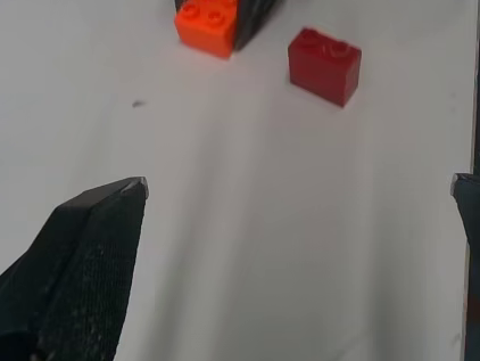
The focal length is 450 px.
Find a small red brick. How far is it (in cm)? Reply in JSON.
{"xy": [323, 62], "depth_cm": 20.6}
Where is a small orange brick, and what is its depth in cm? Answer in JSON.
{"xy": [207, 17], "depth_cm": 23.6}
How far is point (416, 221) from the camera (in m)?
0.19
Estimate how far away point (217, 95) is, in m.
0.23
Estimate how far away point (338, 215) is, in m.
0.20
